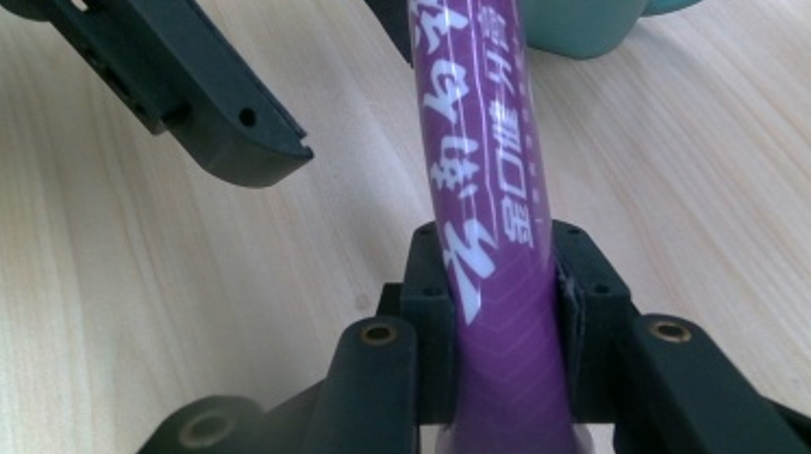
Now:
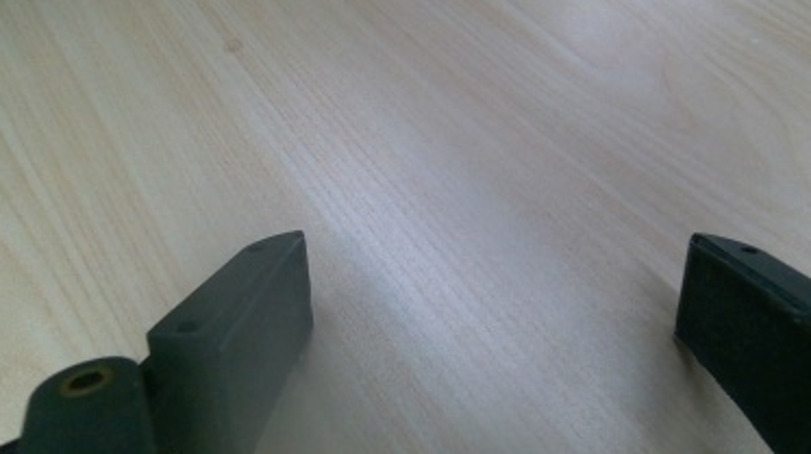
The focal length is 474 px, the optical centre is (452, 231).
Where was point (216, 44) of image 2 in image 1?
[347, 296]
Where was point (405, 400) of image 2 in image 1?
out of view
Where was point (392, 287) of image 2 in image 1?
out of view
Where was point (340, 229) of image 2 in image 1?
out of view
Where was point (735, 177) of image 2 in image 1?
out of view
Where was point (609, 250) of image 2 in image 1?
out of view
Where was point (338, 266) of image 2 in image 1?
out of view
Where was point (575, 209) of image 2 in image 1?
out of view
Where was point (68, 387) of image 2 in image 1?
on the gripper
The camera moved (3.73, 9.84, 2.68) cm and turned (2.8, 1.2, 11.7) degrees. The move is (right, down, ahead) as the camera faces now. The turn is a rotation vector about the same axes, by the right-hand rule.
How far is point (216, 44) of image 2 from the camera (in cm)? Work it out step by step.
In image 1: (347, 296)
Lens distortion: small
Without the rotation = (347, 296) rotated by (-2.8, -1.2, -11.7) degrees = (354, 341)
Disparity in y = 341 - 44 = 297 px
Pixels from centre = 341 - 231 = 110 px
Depth = (focal length × move down - pixels from centre × move ahead) / disparity = (474 × 9.84 - 110 × 2.68) / 297 = (4664.16 - 294.8) / 297 = 4369.36 / 297 = 14.7 cm
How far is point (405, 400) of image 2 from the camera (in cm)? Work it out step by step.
In image 1: out of view, so can't triangulate
Depth by eye ≈ 9.6 cm
